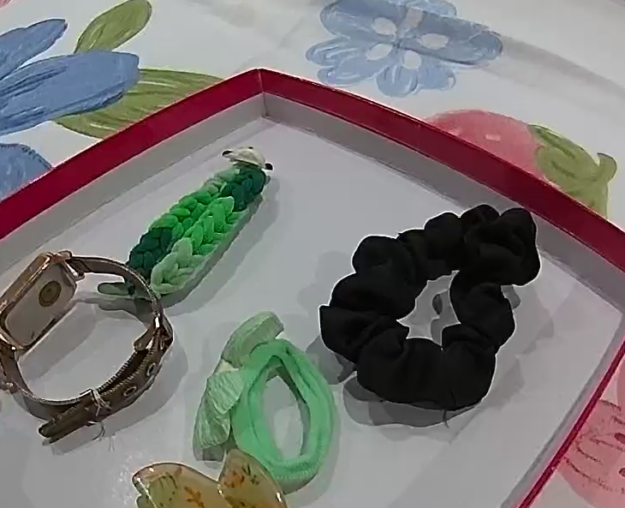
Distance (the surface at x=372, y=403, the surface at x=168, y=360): 6.7 cm.
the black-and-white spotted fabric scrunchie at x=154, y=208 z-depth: No black-and-white spotted fabric scrunchie in this image.
